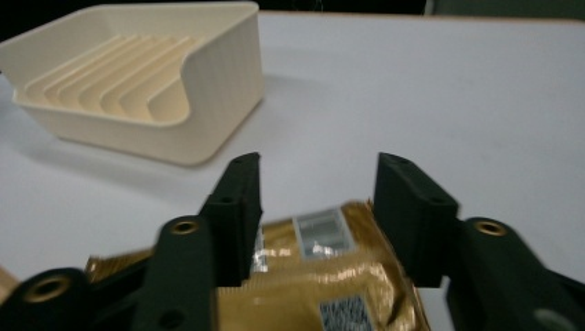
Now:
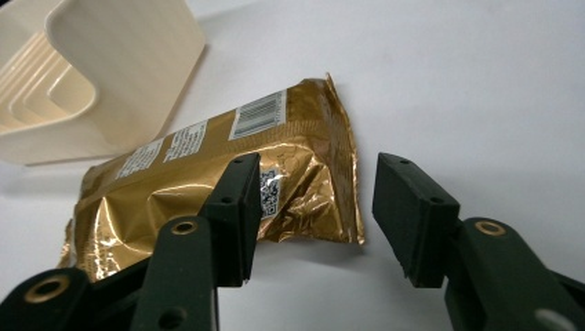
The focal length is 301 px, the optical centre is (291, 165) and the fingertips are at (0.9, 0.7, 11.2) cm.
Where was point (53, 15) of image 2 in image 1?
[189, 55]
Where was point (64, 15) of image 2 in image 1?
[195, 56]
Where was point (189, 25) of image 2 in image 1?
[258, 78]
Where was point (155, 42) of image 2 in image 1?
[235, 87]
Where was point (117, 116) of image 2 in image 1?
[192, 134]
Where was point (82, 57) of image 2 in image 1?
[191, 86]
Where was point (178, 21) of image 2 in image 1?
[252, 72]
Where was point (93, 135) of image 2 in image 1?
[164, 143]
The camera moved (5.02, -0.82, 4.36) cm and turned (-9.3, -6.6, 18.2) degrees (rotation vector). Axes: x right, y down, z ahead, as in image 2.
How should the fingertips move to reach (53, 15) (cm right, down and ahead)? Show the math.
Same point in image 1: (189, 55)
Lens distortion: small
Corrected for the turn = (189, 55) rotated by (9.3, 6.6, -18.2) degrees = (183, 36)
Disparity in x = 183 - 53 = 130 px
Pixels from centre = 183 - 291 = -108 px
Depth = (focal length · move right - pixels from centre · move ahead) / disparity = (301 · 5.02 - (-108) · 4.36) / 130 = (1511.02 - (-470.88)) / 130 = 1981.9 / 130 = 15.2 cm
Right of the camera ≈ -12.2 cm
Down from the camera ≈ -7.6 cm
From the fingertips = (right, down, depth) - fingertips = (-12.2, -7.6, 15.2) - (0.9, 0.7, 11.2) = (-13.1, -8.3, 4.0) cm
Between the fingers? no
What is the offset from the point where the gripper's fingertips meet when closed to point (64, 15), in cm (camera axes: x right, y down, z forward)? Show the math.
Same point in image 1: (195, 56)
Lens distortion: small
Corrected for the turn = (195, 56) rotated by (9.3, 6.6, -18.2) degrees = (189, 35)
Disparity in x = 189 - 64 = 125 px
Pixels from centre = 189 - 291 = -102 px
Depth = (focal length · move right - pixels from centre · move ahead) / disparity = (301 · 5.02 - (-102) · 4.36) / 125 = (1511.02 - (-444.72)) / 125 = 1955.74 / 125 = 15.6 cm
Right of the camera ≈ -11.9 cm
Down from the camera ≈ -7.8 cm
From the fingertips = (right, down, depth) - fingertips = (-11.9, -7.8, 15.6) - (0.9, 0.7, 11.2) = (-12.8, -8.5, 4.4) cm
Between the fingers? no
